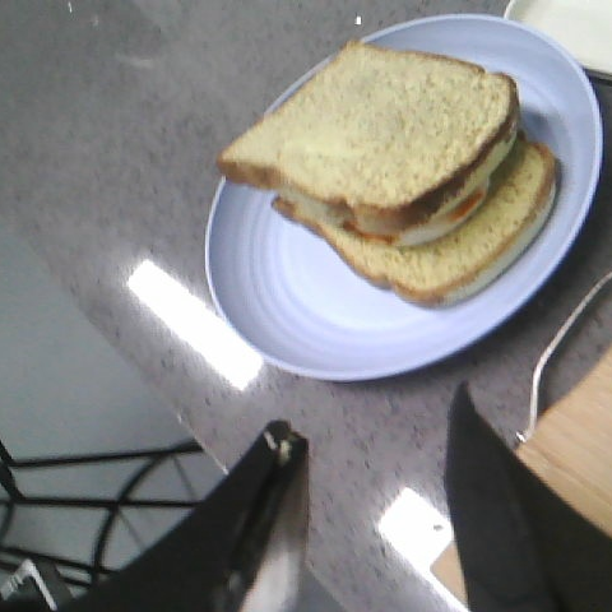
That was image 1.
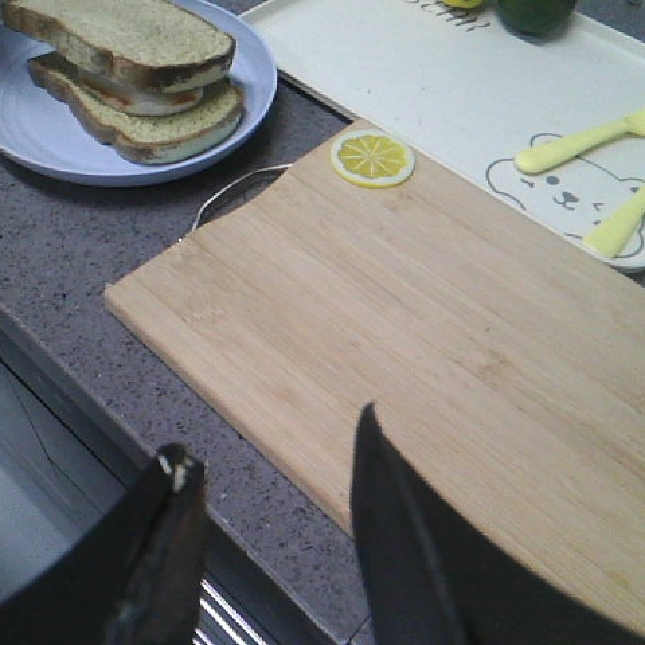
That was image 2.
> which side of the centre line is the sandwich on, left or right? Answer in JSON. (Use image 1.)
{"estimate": "right"}
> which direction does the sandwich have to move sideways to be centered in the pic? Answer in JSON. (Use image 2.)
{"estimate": "right"}
